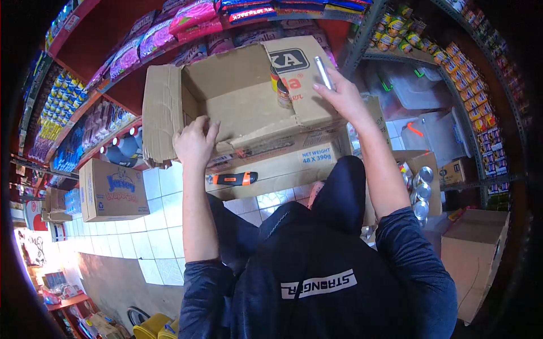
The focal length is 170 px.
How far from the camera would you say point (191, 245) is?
0.290 metres

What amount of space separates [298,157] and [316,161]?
0.204 feet

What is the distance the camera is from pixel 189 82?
46.4 centimetres

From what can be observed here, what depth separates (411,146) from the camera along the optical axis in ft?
2.625

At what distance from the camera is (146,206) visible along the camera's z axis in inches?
34.43

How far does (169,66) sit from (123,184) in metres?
0.782

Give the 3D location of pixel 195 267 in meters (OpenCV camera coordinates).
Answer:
(-0.145, 0.180, 0.260)

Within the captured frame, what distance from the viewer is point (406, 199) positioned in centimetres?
25.2

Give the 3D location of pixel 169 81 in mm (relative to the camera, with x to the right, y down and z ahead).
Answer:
(-284, -241, 360)

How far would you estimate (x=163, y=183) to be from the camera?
3.093 feet

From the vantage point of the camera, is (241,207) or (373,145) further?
(241,207)

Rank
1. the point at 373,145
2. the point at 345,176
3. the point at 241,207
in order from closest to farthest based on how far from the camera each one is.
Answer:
the point at 373,145 < the point at 345,176 < the point at 241,207

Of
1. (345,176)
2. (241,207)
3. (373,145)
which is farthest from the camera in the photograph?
(241,207)

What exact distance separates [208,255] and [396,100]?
3.934ft

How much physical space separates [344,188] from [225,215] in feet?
1.328

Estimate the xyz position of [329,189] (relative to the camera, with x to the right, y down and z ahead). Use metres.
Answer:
(0.193, 0.066, 0.578)

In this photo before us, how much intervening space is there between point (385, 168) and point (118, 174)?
3.887 feet

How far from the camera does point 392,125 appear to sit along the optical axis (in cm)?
96.5

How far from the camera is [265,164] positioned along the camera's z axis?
56.5cm

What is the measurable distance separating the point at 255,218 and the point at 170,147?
0.611 meters

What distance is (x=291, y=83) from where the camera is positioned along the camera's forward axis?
387mm
